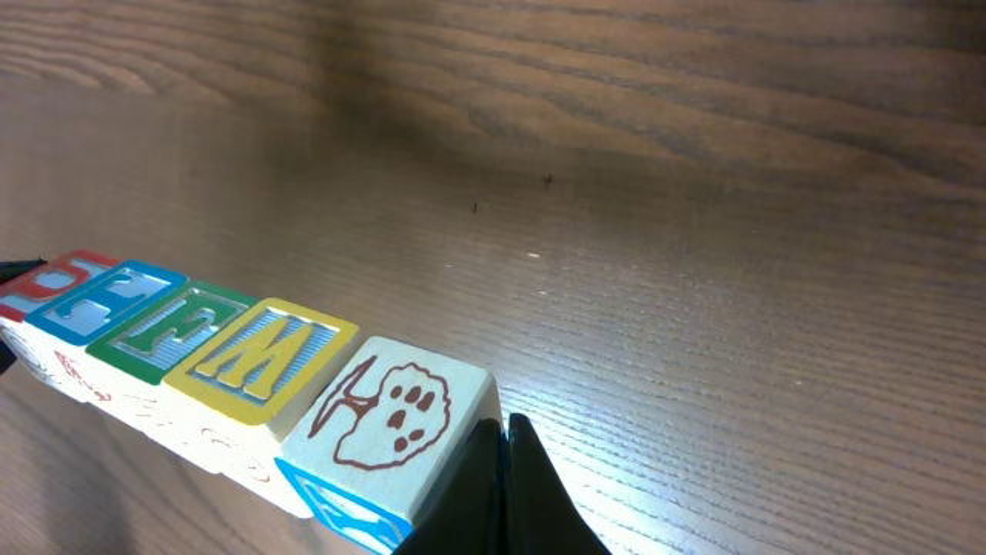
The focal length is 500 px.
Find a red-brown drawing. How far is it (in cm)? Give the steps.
Location: (402, 417)
Edges: (339, 463), (427, 370)
Size in pixels = sqrt((427 - 339)^2 + (463 - 370)^2) = 128 px
Physical size: about 2.3 cm
Distance = focal length * physical size / size in pixels = 500 * 2.3 / 128 = 9.0 cm
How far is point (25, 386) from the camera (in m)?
0.38
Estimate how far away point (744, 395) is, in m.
0.20
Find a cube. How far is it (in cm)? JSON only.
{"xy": [244, 386], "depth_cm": 10.1}
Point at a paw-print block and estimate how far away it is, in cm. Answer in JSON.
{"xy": [378, 437], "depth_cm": 8.9}
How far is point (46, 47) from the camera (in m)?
0.39
